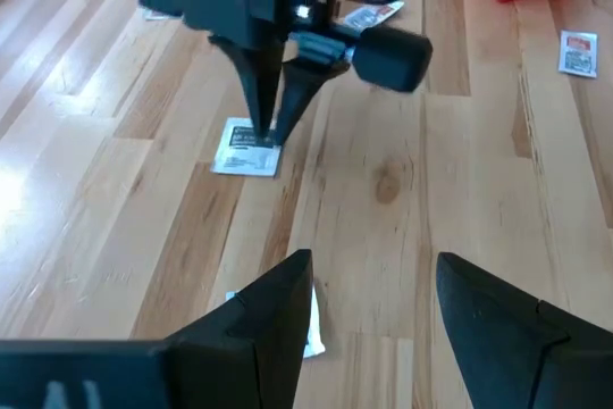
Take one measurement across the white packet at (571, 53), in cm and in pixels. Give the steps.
True span ≈ 3.4 cm
Edges: (559, 52), (596, 55)
Apparent span = sqrt((596 - 559)^2 + (55 - 52)^2) = 37 px
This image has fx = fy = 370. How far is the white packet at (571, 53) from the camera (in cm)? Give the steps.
Distance from the camera = focal length * true span / apparent span = 370 * 3.4 / 37 = 34.0 cm
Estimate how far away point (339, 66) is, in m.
0.239
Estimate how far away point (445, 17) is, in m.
0.380
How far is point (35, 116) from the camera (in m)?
0.325
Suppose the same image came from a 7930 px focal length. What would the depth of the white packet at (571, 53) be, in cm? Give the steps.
Distance from the camera = focal length * true span / apparent span = 7930 * 3.4 / 37 = 728.7 cm
